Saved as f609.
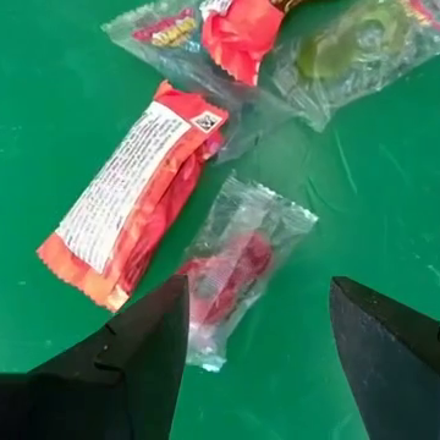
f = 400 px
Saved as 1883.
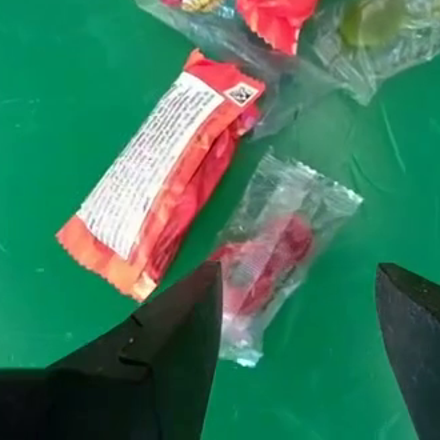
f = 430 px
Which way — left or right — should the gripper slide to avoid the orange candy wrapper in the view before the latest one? Right.
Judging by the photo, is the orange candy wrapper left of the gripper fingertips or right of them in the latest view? Left.
